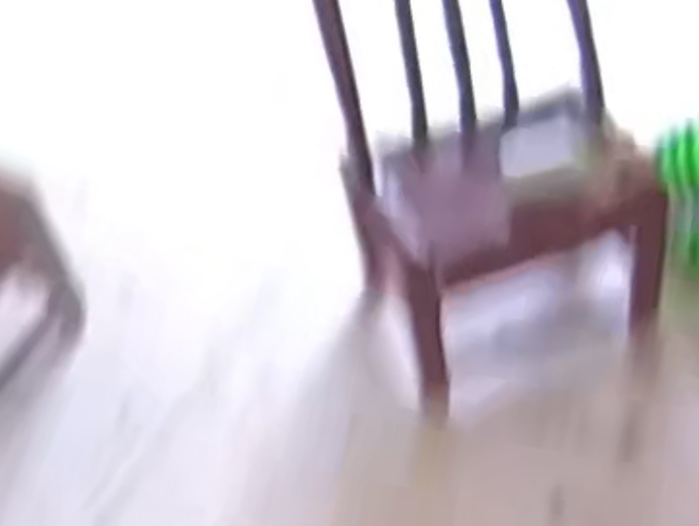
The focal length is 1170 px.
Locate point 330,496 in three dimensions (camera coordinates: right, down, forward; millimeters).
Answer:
(-26, 316, 1576)

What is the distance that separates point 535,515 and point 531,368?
10.85 inches

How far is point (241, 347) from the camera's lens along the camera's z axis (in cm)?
175.9

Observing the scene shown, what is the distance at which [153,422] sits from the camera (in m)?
1.696

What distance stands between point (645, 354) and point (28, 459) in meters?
0.894

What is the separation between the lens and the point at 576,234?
1570 mm

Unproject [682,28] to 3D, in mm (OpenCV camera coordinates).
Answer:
(678, -478, 2380)

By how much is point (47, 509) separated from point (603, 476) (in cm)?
75.1

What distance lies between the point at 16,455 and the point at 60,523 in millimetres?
139

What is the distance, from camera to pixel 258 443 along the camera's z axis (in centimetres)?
164.2

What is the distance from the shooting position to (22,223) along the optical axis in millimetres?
1673

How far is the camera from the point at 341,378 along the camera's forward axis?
1685 mm

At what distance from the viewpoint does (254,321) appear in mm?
1789

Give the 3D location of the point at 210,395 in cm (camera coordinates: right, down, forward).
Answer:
(-20.2, 19.3, 171.1)

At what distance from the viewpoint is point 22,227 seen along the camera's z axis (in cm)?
167.9

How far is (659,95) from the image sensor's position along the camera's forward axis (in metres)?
2.425
